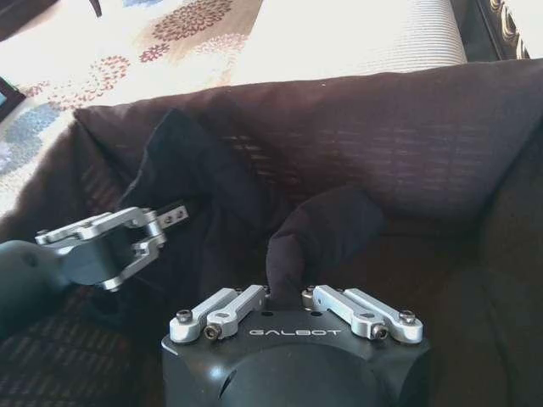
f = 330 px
> Which of point [325, 118] and point [22, 159] is the camera farther from?
A) point [325, 118]
B) point [22, 159]
B)
> Which has the larger distance to the camera, point [478, 294] or point [80, 90]?
A) point [80, 90]
B) point [478, 294]
A)
> Report the depth value at point [65, 211].
A) 1.5 ft
B) 1.0 ft
B)
